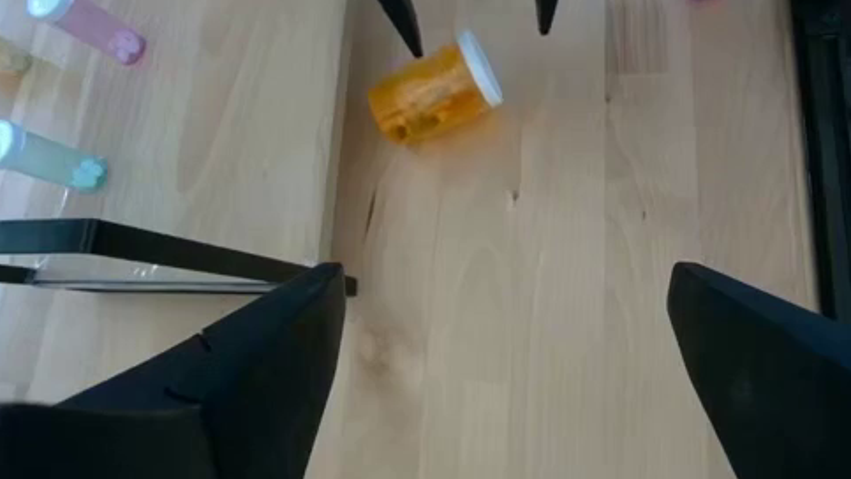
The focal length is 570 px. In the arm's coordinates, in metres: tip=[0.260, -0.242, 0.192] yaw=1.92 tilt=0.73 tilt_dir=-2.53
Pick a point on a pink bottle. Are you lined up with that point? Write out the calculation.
Pink bottle: pixel (60, 6)
Spot straight below the gripper: (561, 363)
Offset right in the image ≈ -0.262 m
Offset up in the image ≈ 0.192 m
Image right, in the arm's axes = (cos(yaw), sin(yaw)) = (cos(1.92), sin(1.92)) = (-0.342, 0.940)
Image up, in the arm's axes = (-sin(yaw), cos(yaw)) = (-0.940, -0.342)
Move = offset right × image right + offset up × image up = -0.262 × (-0.342, 0.940) + 0.192 × (-0.940, -0.342) = (-0.091, -0.312) m
Target = tip + move = (0.260, -0.242) + (-0.091, -0.312) = (0.169, -0.554) m
Distance to move = √((-0.091)² + (-0.312)²) = 0.325 m
Lined up (within 0.02 m)? 0.325 ≥ 0.02, so no
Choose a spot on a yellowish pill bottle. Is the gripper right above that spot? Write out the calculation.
Yellowish pill bottle: pixel (439, 92)
Spot straight below the gripper: (561, 363)
Offset right in the image ≈ -0.054 m
Offset up in the image ≈ 0.141 m
Image right, in the arm's axes = (cos(yaw), sin(yaw)) = (cos(1.92), sin(1.92)) = (-0.342, 0.940)
Image up, in the arm's axes = (-sin(yaw), cos(yaw)) = (-0.940, -0.342)
Move = offset right × image right + offset up × image up = -0.054 × (-0.342, 0.940) + 0.141 × (-0.940, -0.342) = (-0.114, -0.099) m
Target = tip + move = (0.260, -0.242) + (-0.114, -0.099) = (0.146, -0.341) m
Distance to move = √((-0.114)² + (-0.099)²) = 0.151 m
Lined up (within 0.02 m)? 0.151 ≥ 0.02, so no
